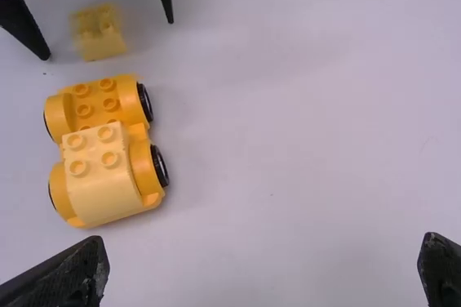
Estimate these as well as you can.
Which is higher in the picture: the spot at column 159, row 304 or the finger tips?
the finger tips
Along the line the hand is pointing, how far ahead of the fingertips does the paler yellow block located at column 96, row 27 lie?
176mm
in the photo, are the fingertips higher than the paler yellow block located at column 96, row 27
no
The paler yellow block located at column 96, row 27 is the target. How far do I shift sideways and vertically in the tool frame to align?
124mm to the left / 42mm up
